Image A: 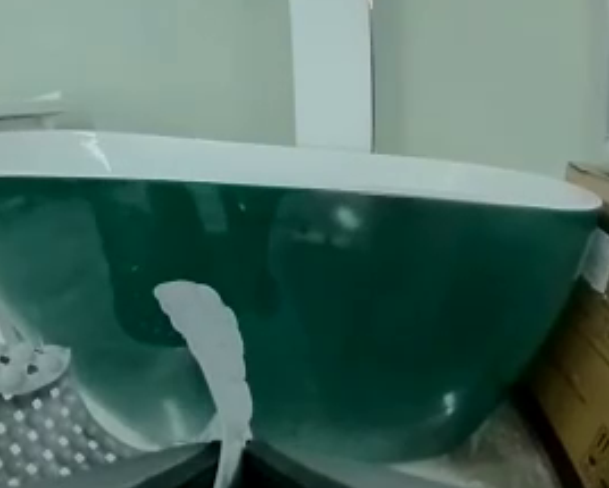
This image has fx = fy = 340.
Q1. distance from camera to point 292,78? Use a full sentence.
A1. The scene depth at point 292,78 is 42.1 inches.

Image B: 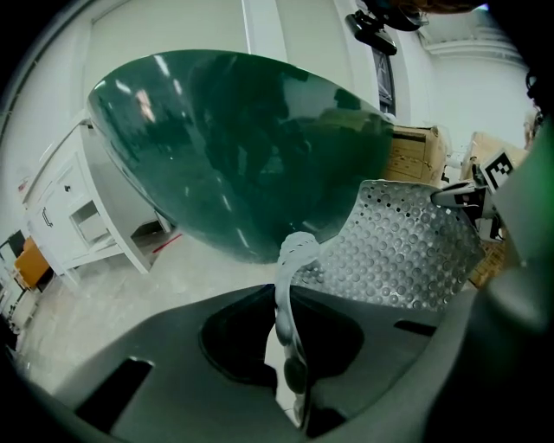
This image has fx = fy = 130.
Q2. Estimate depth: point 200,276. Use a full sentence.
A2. From where the picture was taken, point 200,276 is about 17.5 inches away.

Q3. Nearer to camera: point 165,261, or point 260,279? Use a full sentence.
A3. When point 165,261 and point 260,279 are compared by distance to the camera, the closer is point 260,279.

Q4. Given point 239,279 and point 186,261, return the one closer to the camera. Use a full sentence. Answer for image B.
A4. Between point 239,279 and point 186,261, the one closer to the camera is point 239,279.

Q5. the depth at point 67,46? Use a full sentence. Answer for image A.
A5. The camera is separated from point 67,46 by 42.4 inches.

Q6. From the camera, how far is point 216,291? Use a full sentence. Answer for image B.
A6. Point 216,291 sits 15.3 inches from the camera.

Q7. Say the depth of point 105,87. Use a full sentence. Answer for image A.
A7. Point 105,87 has a depth from the camera of 44.4 inches.

